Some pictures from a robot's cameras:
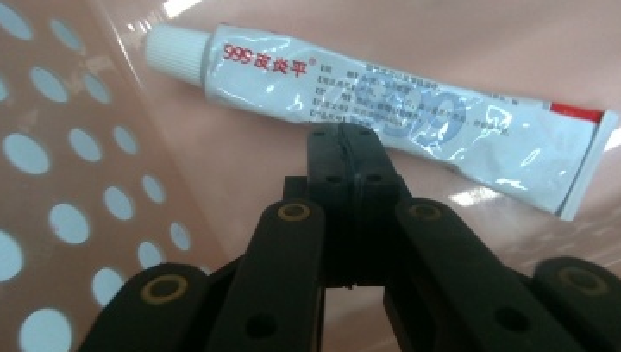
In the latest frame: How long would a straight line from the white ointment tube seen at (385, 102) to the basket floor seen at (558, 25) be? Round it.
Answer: 6 cm
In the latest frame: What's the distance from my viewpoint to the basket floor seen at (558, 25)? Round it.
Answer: 11 cm
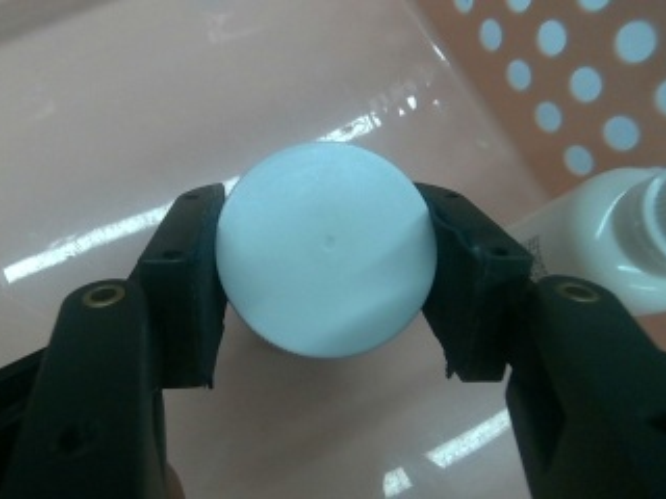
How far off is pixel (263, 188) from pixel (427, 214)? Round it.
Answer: 3 cm
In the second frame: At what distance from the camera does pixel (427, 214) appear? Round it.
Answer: 8 cm
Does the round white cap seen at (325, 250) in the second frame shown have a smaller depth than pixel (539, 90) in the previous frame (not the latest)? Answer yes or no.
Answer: yes
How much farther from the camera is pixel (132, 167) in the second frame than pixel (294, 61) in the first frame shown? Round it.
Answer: 3 cm
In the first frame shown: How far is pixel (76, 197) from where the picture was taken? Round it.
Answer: 8 cm
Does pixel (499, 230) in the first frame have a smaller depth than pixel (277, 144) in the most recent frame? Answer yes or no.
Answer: yes
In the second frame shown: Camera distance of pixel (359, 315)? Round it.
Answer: 8 cm
